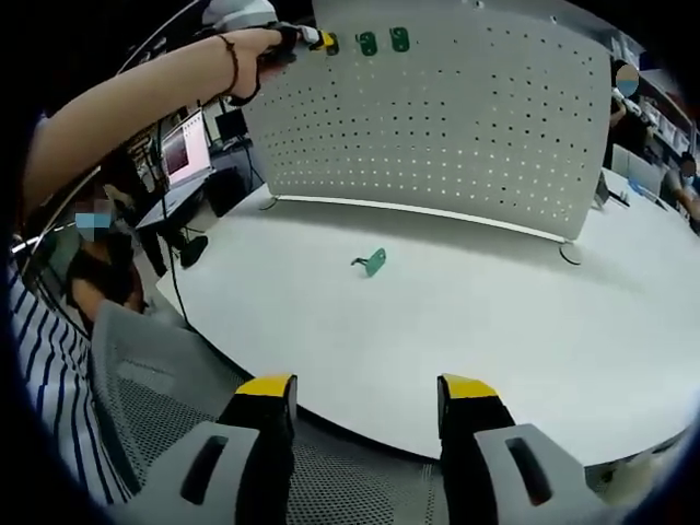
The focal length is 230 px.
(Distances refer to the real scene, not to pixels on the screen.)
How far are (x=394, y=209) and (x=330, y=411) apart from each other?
0.367m

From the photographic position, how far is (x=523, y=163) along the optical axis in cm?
26.4

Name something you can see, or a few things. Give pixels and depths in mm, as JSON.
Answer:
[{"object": "loose green hook", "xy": [372, 261], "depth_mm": 315}, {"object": "round white table", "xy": [525, 350], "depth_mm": 203}]

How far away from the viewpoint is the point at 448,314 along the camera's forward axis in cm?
26.0

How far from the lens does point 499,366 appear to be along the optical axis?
7.84 inches

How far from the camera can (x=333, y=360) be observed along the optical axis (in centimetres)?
24.2

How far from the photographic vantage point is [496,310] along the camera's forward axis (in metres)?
0.249

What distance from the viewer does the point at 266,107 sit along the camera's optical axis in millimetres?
379

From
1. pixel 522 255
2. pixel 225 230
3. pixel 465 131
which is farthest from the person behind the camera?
pixel 225 230

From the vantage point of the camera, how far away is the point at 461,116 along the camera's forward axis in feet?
0.863

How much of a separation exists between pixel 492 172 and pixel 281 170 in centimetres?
45.4

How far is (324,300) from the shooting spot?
307 millimetres

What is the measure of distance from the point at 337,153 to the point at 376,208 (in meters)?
0.136

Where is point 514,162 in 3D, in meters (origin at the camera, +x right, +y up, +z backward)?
(0.230, 0.162, -0.270)

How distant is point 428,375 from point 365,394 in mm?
66

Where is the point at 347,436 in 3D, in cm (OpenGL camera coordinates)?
(-1.6, -16.7, -18.4)

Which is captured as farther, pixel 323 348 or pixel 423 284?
pixel 423 284

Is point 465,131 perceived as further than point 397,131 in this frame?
No
